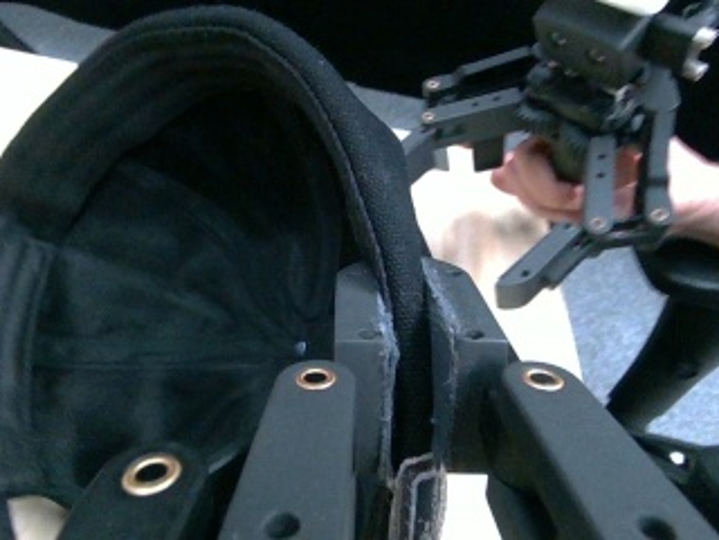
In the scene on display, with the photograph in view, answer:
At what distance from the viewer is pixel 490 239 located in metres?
0.34

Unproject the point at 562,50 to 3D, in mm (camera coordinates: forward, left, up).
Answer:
(211, -88, 95)

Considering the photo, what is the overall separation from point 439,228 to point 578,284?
41.40 inches

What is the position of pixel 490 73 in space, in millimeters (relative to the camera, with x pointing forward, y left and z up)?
(241, -65, 98)

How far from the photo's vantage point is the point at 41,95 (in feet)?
1.12

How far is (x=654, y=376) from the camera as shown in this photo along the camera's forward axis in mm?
463

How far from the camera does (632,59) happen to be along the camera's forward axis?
0.19m

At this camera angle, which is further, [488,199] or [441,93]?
[488,199]

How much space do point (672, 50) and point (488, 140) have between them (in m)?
0.08

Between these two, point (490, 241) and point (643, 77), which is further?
point (490, 241)

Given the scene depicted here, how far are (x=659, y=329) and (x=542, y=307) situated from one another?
0.20m

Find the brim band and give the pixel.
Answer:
(407, 280)

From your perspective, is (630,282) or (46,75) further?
(630,282)

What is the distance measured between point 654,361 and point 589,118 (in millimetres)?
334

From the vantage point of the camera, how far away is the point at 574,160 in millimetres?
218

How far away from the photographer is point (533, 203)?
271 mm

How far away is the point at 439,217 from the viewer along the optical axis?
1.113 ft

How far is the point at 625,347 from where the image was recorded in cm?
114.0
